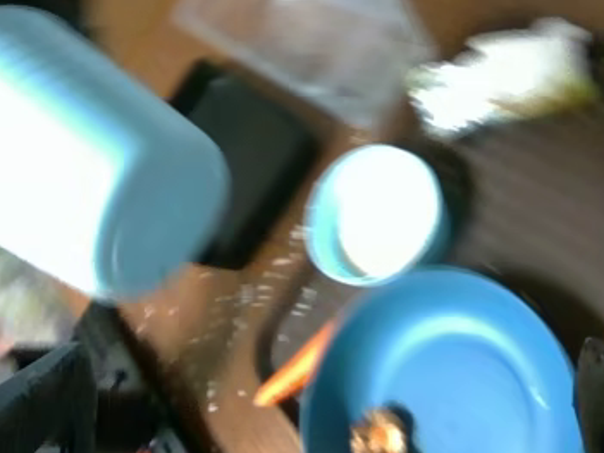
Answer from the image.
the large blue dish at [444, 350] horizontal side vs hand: right
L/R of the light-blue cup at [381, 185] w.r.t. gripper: right
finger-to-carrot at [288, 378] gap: 39.9 cm
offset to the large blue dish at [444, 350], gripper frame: right 7.8 cm, down 21.8 cm and forward 25.9 cm
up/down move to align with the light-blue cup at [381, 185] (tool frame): down 13.8 cm
